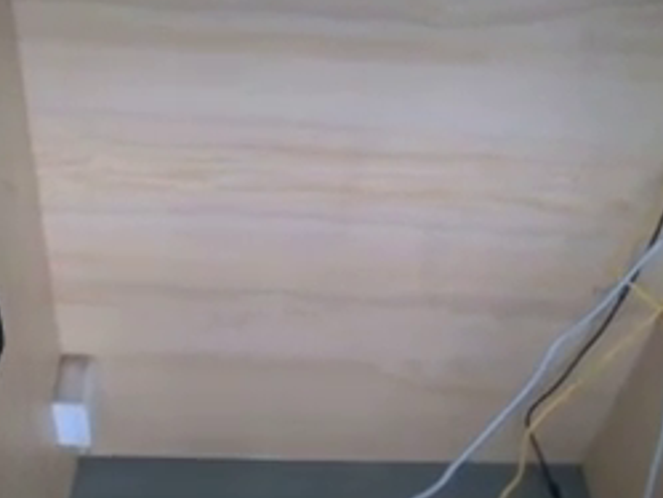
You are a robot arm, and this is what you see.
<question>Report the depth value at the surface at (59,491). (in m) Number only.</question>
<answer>1.121</answer>
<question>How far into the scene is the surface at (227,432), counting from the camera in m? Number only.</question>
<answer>1.250</answer>
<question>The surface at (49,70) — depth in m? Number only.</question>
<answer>0.883</answer>
